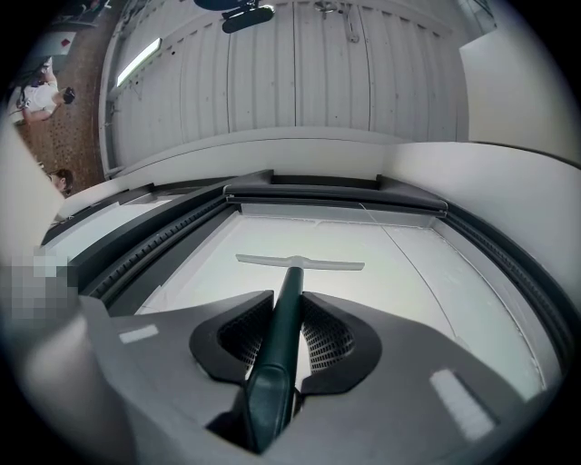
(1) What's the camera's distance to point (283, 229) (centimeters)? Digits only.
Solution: 38.5
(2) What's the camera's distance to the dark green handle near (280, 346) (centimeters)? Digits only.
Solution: 6.8
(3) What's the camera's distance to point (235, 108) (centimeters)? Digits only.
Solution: 107.2
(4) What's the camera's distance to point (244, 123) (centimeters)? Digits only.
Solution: 114.2
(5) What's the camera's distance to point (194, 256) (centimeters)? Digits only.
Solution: 26.4
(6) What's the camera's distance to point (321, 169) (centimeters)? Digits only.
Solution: 100.9
